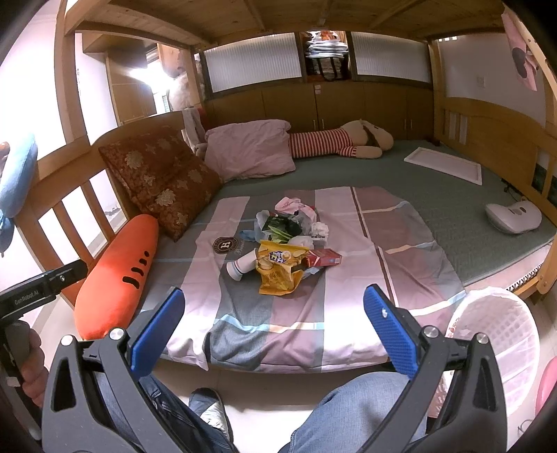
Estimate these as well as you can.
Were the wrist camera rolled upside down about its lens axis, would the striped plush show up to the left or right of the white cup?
Left
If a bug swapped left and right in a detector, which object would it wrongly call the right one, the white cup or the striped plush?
The white cup
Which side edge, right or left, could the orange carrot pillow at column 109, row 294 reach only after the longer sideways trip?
Right
